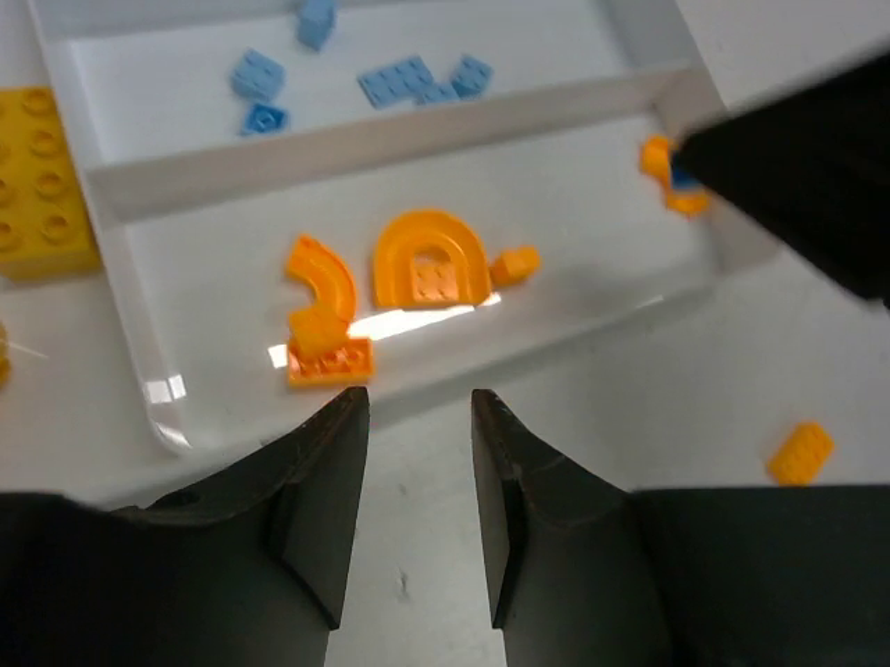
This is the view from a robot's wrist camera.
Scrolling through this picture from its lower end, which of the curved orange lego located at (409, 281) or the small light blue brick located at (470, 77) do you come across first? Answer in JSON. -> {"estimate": "the curved orange lego"}
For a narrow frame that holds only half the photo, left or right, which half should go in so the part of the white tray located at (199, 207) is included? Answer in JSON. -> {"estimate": "left"}
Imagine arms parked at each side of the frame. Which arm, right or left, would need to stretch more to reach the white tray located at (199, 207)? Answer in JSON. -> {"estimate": "right"}
